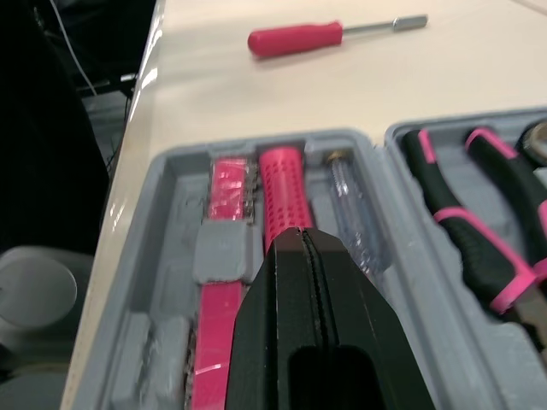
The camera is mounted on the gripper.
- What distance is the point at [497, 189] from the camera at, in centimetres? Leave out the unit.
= 15.5
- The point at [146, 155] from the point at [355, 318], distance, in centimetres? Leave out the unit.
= 20.1
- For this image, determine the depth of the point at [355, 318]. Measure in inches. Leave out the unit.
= 2.4
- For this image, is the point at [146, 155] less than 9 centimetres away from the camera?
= No.
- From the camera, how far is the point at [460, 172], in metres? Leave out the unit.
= 0.165
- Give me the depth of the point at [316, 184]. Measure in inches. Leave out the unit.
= 6.7
